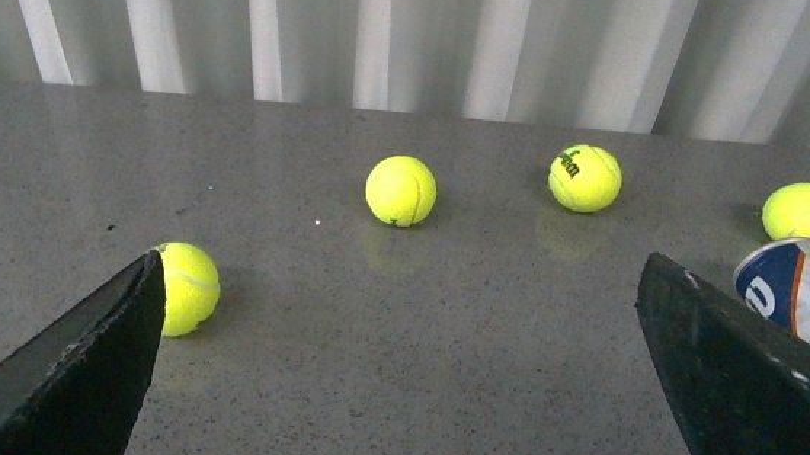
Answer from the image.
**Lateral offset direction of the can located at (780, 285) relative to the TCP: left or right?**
Right.

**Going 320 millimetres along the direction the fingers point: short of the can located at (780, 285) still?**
Nope.

